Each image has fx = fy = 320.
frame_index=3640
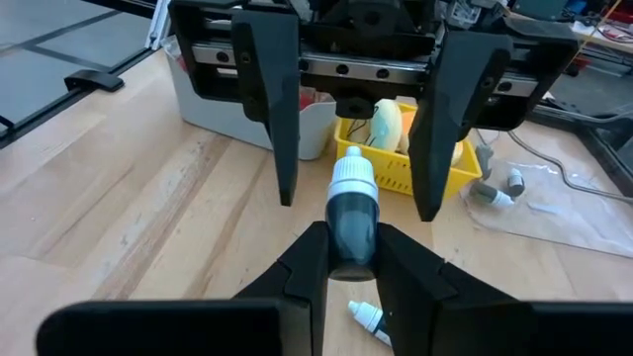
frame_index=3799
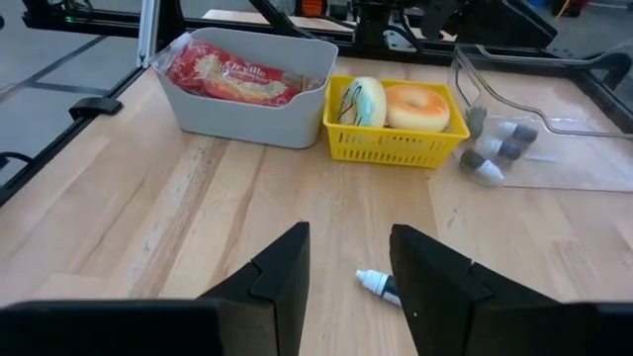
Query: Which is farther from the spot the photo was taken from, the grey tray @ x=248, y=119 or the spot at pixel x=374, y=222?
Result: the grey tray @ x=248, y=119
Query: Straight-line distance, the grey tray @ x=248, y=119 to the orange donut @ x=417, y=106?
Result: 0.190 m
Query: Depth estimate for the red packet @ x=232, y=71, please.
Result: 0.393 m
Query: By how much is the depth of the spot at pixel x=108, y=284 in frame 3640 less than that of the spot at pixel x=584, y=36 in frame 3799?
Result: 2.682 m
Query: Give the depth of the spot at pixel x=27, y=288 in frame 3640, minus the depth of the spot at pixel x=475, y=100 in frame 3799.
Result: -0.113 m
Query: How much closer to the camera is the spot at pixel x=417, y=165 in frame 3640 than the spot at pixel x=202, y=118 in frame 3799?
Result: 0.244 m
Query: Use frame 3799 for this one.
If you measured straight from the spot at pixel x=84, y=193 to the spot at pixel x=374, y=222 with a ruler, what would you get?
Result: 0.294 m
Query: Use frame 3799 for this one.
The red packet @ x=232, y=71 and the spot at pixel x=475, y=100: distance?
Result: 0.280 m
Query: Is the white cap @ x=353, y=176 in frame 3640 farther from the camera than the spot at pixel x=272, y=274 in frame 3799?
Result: yes
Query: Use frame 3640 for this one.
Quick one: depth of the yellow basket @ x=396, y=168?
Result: 0.329 m
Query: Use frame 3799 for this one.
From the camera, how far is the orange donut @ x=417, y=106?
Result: 0.354 m
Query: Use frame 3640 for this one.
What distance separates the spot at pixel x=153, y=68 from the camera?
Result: 0.450 m
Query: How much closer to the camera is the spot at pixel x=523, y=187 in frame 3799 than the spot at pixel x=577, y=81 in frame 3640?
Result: 2.944 m
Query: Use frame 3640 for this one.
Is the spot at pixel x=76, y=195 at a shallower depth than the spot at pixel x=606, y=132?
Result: yes
